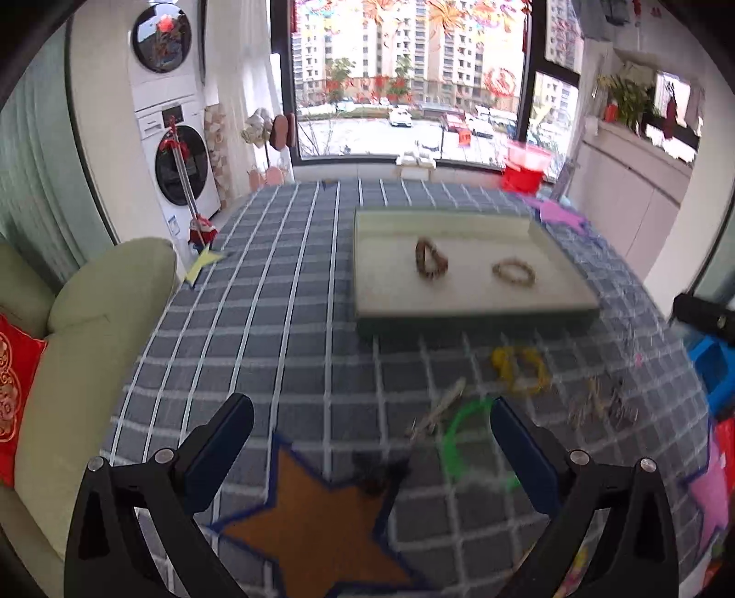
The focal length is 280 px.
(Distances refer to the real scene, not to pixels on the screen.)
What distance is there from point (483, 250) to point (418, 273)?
11.6 centimetres

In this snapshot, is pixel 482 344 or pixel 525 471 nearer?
pixel 525 471

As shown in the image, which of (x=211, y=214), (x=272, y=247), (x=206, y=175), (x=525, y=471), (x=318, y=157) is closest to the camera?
(x=525, y=471)

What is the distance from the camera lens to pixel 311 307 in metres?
0.29

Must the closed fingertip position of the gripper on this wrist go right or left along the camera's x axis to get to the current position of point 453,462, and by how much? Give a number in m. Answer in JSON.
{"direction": "right", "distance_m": 0.061}

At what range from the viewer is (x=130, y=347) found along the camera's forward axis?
14.50 inches

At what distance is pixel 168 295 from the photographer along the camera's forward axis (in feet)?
1.62

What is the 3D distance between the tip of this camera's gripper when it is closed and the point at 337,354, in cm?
12.3

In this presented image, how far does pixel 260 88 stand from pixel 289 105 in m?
0.27

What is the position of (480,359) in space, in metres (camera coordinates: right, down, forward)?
(0.101, 0.041, 0.245)

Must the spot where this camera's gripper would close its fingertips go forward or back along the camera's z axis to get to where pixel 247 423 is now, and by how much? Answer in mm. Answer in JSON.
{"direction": "back", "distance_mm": 32}

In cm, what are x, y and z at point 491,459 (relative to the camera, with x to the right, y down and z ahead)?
(9.2, 11.0, 18.1)

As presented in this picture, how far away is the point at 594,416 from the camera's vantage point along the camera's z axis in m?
0.19

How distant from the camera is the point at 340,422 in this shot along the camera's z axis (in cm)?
20.6

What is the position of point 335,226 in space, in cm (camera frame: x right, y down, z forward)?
(-5.2, -13.2, 40.9)

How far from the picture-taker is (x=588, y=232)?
0.45 metres

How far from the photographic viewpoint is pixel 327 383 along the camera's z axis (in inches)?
9.05

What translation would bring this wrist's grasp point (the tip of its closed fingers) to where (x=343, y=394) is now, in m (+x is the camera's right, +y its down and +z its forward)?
(-0.022, 0.030, 0.092)

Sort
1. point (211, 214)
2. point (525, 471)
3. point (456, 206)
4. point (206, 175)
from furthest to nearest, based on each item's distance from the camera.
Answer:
1. point (211, 214)
2. point (206, 175)
3. point (456, 206)
4. point (525, 471)

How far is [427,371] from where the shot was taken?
23.7 centimetres

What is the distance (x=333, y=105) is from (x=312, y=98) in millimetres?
170

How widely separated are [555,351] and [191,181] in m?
1.89

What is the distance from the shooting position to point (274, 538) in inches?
5.53

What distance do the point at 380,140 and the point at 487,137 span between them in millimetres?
826

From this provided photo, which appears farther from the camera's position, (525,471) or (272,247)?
(272,247)

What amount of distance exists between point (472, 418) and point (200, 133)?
77.88 inches
